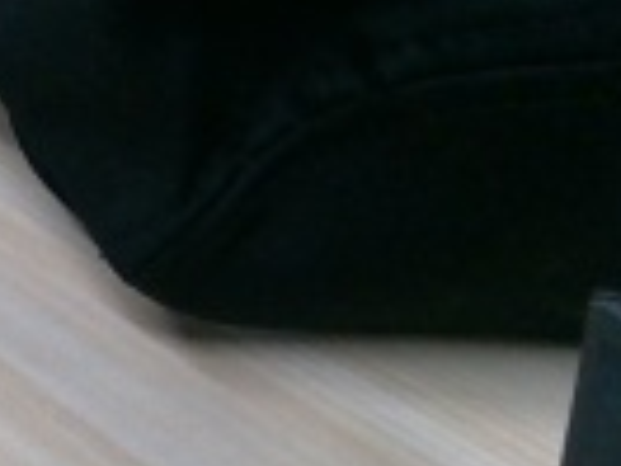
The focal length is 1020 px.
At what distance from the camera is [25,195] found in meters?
0.207

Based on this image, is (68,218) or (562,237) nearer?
(562,237)

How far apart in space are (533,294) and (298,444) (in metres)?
0.047

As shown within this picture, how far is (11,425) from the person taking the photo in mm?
163

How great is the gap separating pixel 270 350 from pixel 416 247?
0.031 m

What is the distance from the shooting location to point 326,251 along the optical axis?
6.74 inches

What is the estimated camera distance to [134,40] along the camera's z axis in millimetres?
164

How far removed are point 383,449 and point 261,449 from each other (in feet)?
0.063

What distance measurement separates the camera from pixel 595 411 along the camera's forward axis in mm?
104

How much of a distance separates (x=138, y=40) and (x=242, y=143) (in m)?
0.024

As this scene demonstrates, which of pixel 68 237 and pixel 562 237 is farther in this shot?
pixel 68 237

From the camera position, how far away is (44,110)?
0.177m

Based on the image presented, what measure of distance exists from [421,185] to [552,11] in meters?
0.031

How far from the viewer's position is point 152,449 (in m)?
0.163

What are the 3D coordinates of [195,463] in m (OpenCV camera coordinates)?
(-0.018, 0.037, 0.162)

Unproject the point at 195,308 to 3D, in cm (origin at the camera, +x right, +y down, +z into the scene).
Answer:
(-2.0, 1.3, 17.8)

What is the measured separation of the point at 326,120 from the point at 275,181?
1.3cm

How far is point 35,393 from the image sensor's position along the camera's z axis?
0.168m

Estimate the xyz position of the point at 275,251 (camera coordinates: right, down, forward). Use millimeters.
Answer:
(-6, 3, 171)

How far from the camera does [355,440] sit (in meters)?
0.169
